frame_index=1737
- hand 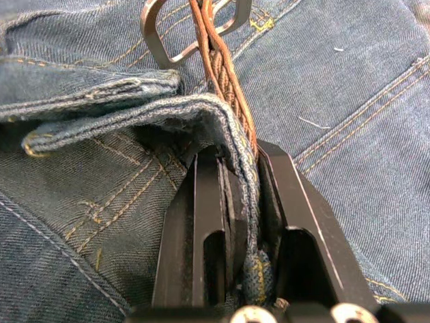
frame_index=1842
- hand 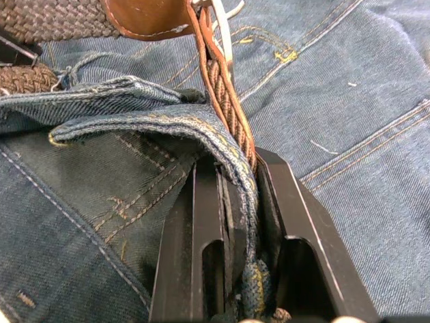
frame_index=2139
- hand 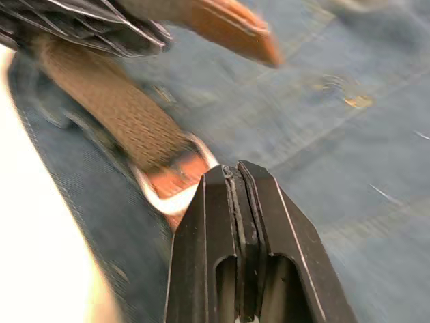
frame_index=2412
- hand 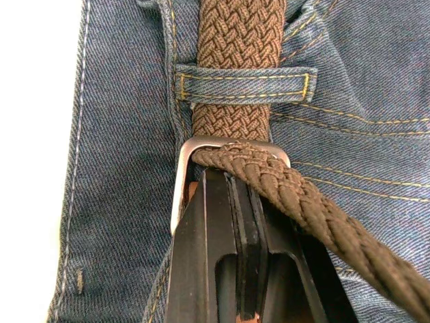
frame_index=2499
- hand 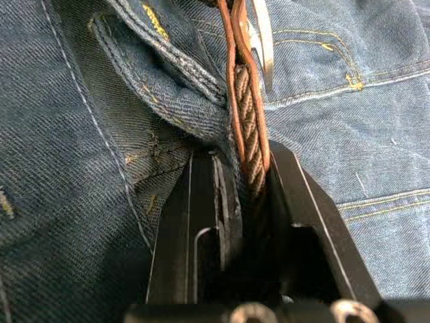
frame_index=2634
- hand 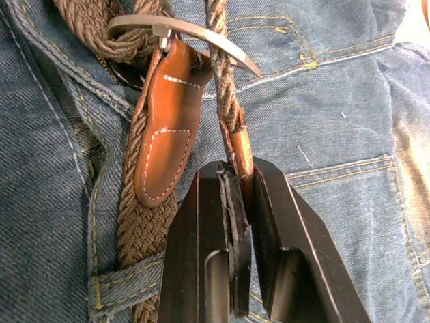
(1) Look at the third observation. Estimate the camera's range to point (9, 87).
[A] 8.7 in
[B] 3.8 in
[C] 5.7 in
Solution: A
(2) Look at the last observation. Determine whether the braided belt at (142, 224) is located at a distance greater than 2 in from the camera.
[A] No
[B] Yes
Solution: B
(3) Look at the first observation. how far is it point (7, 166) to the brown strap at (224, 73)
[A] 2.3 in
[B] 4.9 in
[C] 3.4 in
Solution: C
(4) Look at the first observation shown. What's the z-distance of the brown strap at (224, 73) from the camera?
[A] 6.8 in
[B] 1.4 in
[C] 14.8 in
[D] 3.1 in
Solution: D
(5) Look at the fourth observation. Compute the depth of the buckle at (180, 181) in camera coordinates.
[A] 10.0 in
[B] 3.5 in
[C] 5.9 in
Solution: B
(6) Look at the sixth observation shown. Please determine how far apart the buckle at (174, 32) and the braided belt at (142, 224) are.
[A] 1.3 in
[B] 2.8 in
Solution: B
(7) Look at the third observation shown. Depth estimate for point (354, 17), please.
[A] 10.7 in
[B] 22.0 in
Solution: A
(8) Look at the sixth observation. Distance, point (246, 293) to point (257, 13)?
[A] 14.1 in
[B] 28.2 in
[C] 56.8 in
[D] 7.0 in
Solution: D
